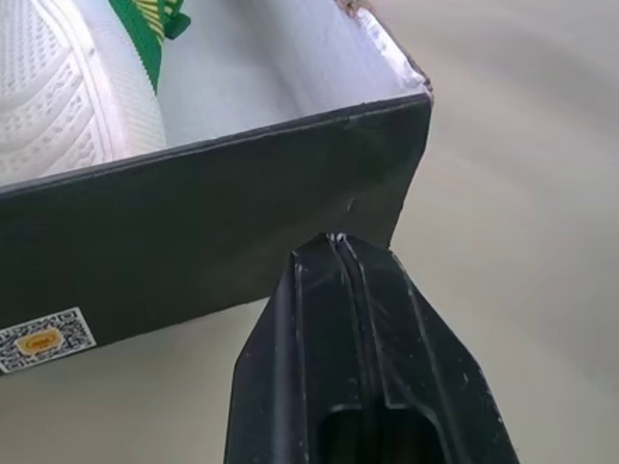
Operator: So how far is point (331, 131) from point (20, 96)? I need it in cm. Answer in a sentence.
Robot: The straight-line distance between point (331, 131) and point (20, 96) is 8.2 centimetres.
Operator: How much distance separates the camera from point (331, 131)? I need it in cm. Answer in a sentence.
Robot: From the viewpoint of this photo, point (331, 131) is 11.6 centimetres away.
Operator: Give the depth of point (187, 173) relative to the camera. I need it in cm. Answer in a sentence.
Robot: Point (187, 173) appears at a camera distance of 11.1 centimetres.
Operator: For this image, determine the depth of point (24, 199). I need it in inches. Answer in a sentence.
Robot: The camera is separated from point (24, 199) by 3.9 inches.
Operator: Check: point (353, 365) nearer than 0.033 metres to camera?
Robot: No.
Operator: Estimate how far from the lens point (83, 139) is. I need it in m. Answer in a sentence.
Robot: Relative to the camera, point (83, 139) sits at a depth of 0.130 metres.
